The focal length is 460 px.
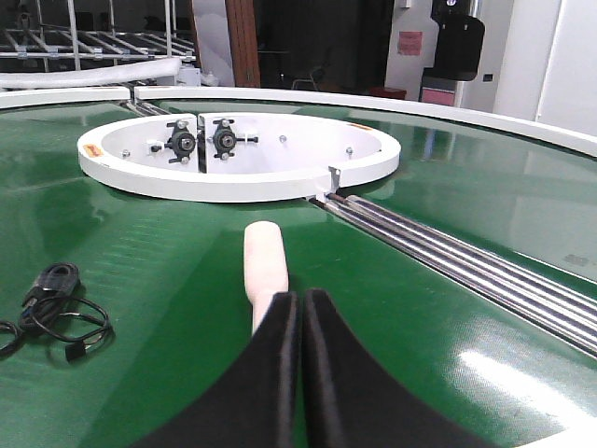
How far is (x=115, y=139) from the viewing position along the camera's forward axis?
94.9 cm

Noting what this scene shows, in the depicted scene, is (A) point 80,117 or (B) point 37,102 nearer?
(A) point 80,117

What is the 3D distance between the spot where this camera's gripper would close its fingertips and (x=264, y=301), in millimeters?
230

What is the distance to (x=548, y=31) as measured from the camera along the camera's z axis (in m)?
3.325

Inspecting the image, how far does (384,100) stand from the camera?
1.676 metres

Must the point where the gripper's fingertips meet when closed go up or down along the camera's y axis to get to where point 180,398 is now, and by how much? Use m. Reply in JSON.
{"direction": "down", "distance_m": 0.106}

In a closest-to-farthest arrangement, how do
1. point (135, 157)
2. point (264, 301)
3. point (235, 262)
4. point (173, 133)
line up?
point (264, 301) < point (235, 262) < point (135, 157) < point (173, 133)

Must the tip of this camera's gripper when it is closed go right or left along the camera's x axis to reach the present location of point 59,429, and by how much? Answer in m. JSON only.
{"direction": "left", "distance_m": 0.158}

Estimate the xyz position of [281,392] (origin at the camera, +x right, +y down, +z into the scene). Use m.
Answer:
(-0.003, 0.029, 0.073)

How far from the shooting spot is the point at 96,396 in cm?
33.5

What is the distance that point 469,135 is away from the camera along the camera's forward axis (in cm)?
128.2

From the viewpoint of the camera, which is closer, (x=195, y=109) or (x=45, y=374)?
(x=45, y=374)

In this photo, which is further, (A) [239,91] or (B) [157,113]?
(A) [239,91]

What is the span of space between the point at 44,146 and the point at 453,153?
35.38 inches

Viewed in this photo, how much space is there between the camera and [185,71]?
2055 millimetres

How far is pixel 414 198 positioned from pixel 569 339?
1.240 ft

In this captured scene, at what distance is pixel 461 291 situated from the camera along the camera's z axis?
0.495m

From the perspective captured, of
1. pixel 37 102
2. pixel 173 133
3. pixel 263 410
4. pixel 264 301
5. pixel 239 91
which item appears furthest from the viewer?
pixel 239 91

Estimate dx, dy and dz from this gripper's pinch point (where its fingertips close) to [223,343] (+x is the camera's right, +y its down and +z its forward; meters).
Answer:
(-0.065, 0.084, 0.275)

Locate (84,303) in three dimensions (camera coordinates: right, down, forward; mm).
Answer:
(-204, 89, 441)

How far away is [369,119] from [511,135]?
0.418 m

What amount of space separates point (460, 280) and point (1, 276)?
488 millimetres

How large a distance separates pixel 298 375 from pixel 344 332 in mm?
33

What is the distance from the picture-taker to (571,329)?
44.0cm

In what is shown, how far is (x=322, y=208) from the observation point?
2.346 ft

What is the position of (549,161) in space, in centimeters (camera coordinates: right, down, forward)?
(56.3, -10.8, 105.0)

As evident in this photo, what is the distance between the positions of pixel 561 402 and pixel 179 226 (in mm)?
459
